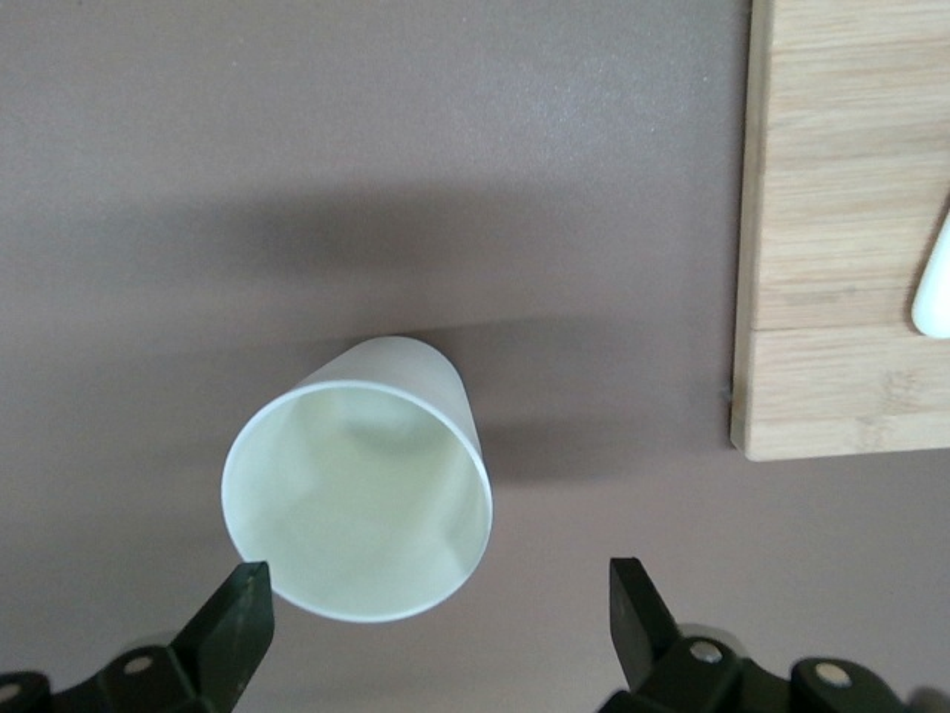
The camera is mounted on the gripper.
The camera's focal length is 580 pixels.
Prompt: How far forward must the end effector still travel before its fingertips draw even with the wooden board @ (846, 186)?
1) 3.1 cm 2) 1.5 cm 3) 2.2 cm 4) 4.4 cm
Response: 4) 4.4 cm

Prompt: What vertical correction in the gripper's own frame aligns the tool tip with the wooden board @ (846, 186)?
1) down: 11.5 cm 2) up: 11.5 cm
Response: 2) up: 11.5 cm

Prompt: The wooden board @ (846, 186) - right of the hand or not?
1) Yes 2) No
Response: 1) Yes

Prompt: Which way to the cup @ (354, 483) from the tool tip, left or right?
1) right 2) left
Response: 2) left

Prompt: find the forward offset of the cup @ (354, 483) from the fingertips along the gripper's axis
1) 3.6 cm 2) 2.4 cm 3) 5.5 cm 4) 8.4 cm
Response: 3) 5.5 cm

